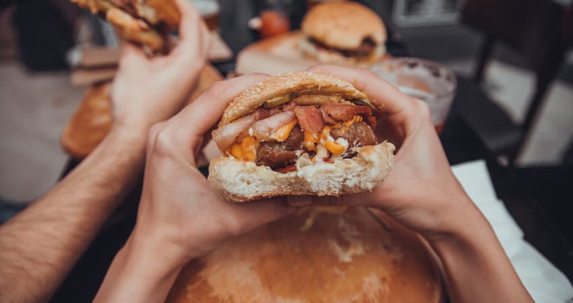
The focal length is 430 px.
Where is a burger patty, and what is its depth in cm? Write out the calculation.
Pixel: (297, 146)
Edges: (257, 157), (373, 131)
Apparent size = √((373 - 257)² + (157 - 131)²) = 119 px
Actual size ≈ 7.5 cm
Depth = focal length · actual size / apparent size = 430 · 7.5 / 119 = 27.1 cm
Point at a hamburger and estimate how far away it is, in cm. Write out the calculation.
Pixel: (298, 141)
Edges: (219, 147), (390, 143)
Apparent size = √((390 - 219)² + (147 - 143)²) = 171 px
Actual size ≈ 10.5 cm
Depth = focal length · actual size / apparent size = 430 · 10.5 / 171 = 26.4 cm
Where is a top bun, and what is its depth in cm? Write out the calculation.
Pixel: (289, 87)
Edges: (227, 106), (363, 93)
Apparent size = √((363 - 227)² + (106 - 93)²) = 137 px
Actual size ≈ 8.3 cm
Depth = focal length · actual size / apparent size = 430 · 8.3 / 137 = 26.1 cm
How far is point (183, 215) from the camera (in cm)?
26.2
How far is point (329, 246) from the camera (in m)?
0.324
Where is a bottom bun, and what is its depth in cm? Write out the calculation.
Pixel: (303, 177)
Edges: (210, 182), (391, 167)
Apparent size = √((391 - 210)² + (182 - 167)²) = 182 px
Actual size ≈ 10.3 cm
Depth = focal length · actual size / apparent size = 430 · 10.3 / 182 = 24.3 cm
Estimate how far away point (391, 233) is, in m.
0.334
